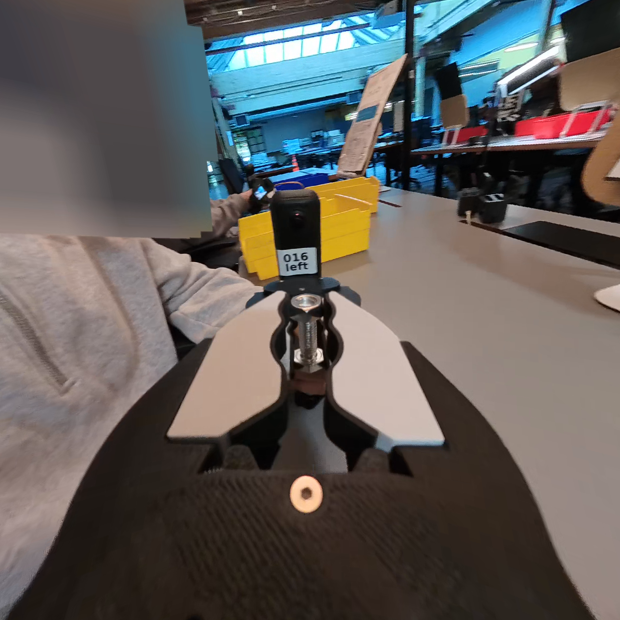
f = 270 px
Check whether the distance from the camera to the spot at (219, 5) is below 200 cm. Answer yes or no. No.
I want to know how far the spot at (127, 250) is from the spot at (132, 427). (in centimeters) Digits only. 34.2
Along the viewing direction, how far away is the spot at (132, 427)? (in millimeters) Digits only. 65
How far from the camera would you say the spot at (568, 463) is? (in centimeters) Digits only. 20.4
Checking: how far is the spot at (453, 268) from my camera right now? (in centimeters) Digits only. 49.1
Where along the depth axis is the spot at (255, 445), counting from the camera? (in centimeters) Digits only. 7.2
